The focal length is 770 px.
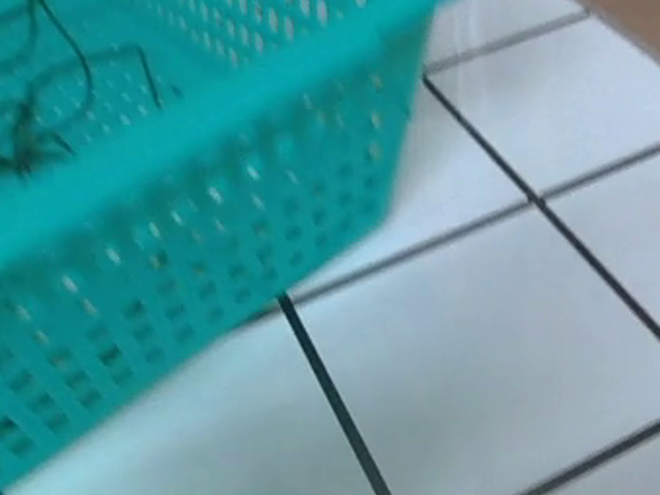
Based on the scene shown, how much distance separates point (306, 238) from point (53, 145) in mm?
156

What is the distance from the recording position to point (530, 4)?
38.0cm

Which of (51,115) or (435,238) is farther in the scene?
(51,115)

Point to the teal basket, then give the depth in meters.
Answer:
(201, 203), 0.199 meters

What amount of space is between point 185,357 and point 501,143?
151mm

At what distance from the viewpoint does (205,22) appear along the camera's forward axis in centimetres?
35.9

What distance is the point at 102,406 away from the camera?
9.16 inches

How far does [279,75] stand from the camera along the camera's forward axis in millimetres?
174

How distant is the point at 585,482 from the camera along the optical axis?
20.1 cm

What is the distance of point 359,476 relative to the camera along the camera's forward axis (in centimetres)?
21.6

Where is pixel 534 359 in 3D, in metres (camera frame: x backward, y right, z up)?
(-0.233, 0.064, -0.035)

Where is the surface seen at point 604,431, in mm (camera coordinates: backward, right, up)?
(-211, 79, -53)

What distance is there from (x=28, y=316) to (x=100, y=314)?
21 millimetres

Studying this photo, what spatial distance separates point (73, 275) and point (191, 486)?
0.076 m

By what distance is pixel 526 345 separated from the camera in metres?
0.237

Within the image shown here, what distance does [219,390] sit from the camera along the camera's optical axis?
9.71 inches

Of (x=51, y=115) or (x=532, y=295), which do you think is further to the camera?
(x=51, y=115)
